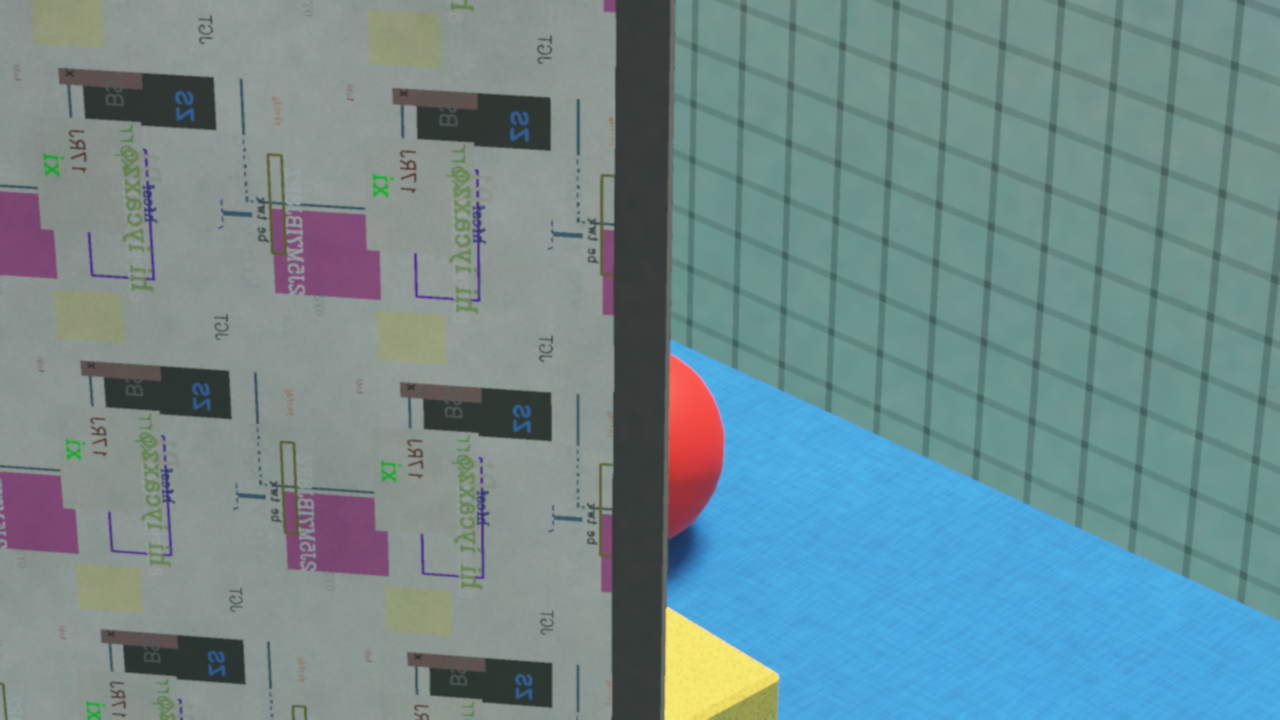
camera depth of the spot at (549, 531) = 0.67 m
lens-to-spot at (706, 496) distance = 1.25 m
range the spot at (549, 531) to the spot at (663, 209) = 0.07 m
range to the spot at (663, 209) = 0.64 m
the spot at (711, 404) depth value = 1.25 m
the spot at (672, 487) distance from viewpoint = 1.23 m
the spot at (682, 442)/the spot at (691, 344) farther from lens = The spot at (691, 344)
